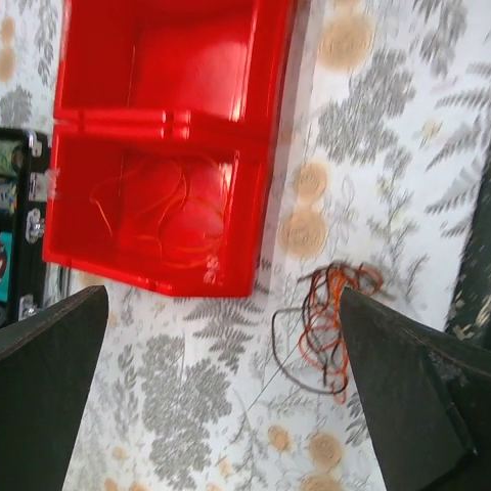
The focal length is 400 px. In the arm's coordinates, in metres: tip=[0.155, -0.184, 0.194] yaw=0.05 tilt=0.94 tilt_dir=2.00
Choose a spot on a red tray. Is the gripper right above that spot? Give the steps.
Red tray: pixel (170, 84)
Going straight down, the gripper lands at: (331, 267)
Error right in the image ≈ -0.149 m
Error up in the image ≈ 0.164 m
Image right, in the arm's axes = (cos(yaw), sin(yaw)) = (cos(0.05), sin(0.05)) = (0.999, 0.050)
Image up, in the arm's axes = (-sin(yaw), cos(yaw)) = (-0.050, 0.999)
Move = error right × image right + error up × image up = -0.149 × (0.999, 0.050) + 0.164 × (-0.050, 0.999) = (-0.157, 0.156) m
New position = tip + move = (0.155, -0.184) + (-0.157, 0.156) = (-0.002, -0.028) m
Length of the move = √((-0.157)² + 0.156²) = 0.221 m
Lined up (within 0.02 m)? 0.221 ≥ 0.02, so no
